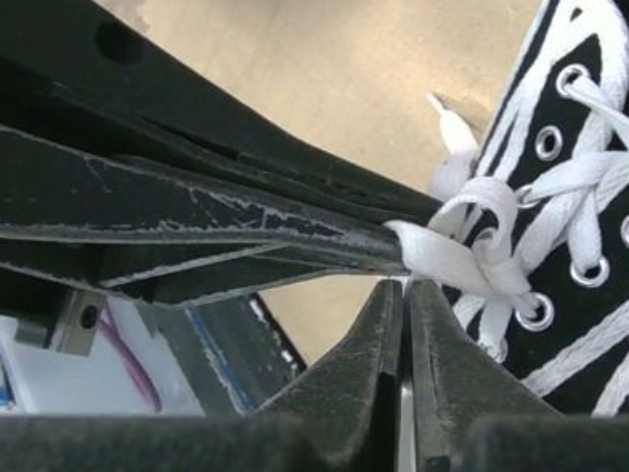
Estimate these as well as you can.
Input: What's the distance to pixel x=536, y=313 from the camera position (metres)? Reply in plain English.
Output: Roughly 0.152 meters from the viewpoint.
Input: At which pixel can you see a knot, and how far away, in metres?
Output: x=475, y=249, 0.155 meters
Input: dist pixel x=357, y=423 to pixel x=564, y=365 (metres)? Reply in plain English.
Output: They're about 0.089 meters apart.
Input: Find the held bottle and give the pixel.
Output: I don't see a held bottle.
